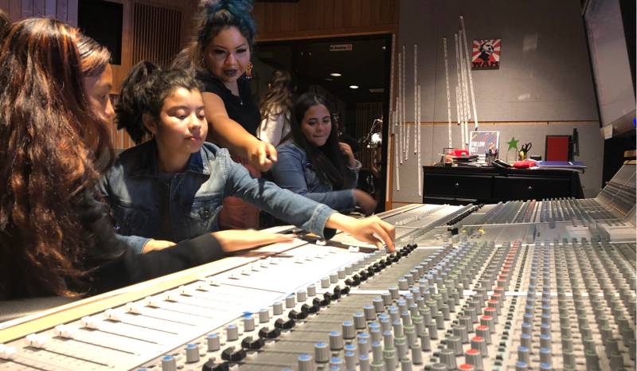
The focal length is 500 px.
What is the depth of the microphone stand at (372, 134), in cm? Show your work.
Edge pixels: (382, 118), (362, 144)
Physical size ≈ 28.6 cm
Size in the image = sqrt((382 - 362)^2 + (144 - 118)^2) = 33 px
Depth = focal length * physical size / size in the image = 500 * 28.6 / 33 = 433.3 cm
